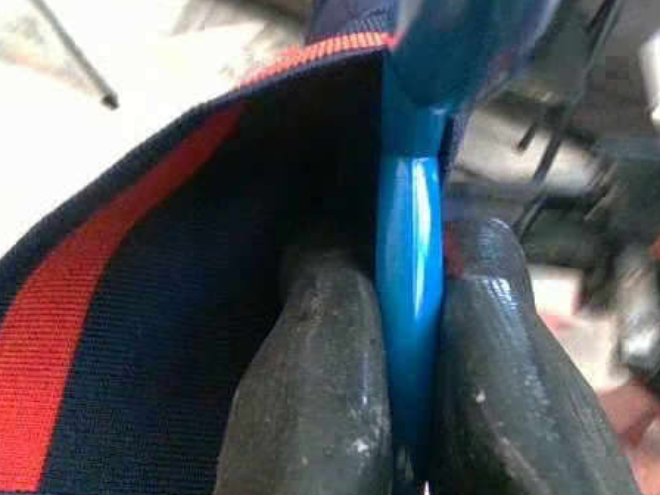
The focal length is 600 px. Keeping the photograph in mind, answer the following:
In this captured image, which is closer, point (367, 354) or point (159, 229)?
point (367, 354)

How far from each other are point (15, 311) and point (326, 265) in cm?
5.0

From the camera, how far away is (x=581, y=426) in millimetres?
55

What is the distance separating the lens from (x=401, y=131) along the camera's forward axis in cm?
7.0

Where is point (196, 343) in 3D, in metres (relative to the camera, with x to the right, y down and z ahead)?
(-0.022, 0.016, 0.099)

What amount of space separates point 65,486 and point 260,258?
44 millimetres

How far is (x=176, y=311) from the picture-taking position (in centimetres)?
9.9

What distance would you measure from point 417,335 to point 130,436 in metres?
0.052

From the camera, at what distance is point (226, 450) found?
0.192 feet

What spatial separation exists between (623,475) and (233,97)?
0.065m

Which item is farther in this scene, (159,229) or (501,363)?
(159,229)

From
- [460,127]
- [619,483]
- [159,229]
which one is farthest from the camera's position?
[159,229]

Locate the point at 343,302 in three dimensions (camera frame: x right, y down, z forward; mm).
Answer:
(2, 6, 67)

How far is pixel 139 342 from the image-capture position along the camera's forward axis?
97 mm

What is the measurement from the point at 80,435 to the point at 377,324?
5.5 centimetres

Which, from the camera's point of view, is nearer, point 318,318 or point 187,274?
point 318,318

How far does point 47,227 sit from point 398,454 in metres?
0.059

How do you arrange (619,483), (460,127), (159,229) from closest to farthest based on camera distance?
(619,483)
(460,127)
(159,229)

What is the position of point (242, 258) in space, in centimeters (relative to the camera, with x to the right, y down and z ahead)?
(-1.5, 0.2, 10.1)

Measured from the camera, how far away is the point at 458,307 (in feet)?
0.224

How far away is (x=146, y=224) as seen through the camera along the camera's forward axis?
0.314ft

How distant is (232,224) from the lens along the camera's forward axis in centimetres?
10.0

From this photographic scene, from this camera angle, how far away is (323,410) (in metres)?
0.056
